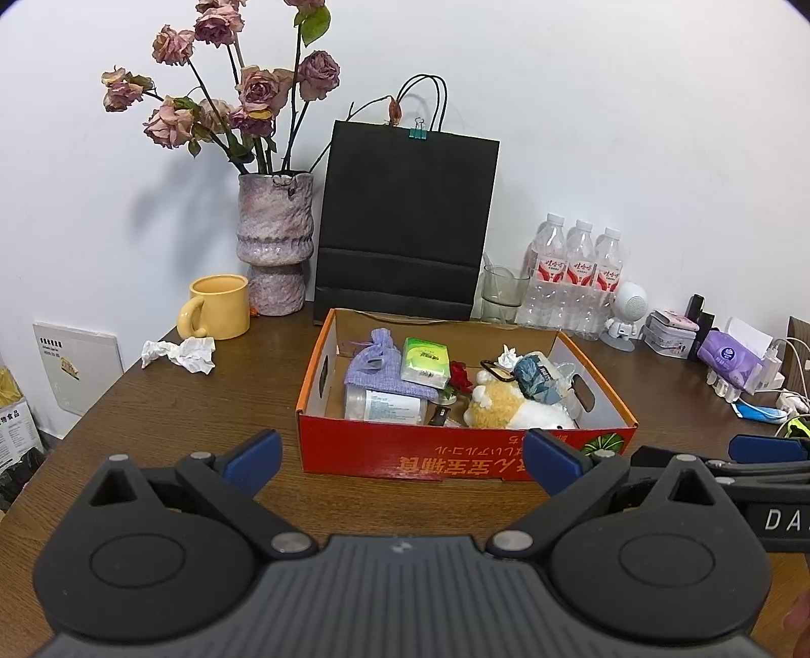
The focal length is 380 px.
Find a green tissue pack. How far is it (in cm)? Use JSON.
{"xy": [426, 362], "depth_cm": 40.0}
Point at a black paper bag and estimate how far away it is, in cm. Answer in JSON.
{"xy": [405, 223], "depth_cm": 55.0}
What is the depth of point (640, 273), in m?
0.681
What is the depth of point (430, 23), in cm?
48.9
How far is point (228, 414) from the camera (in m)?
0.381
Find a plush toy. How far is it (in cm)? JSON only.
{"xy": [511, 405], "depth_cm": 36.8}
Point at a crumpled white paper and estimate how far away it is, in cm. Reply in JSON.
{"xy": [179, 355], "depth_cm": 44.5}
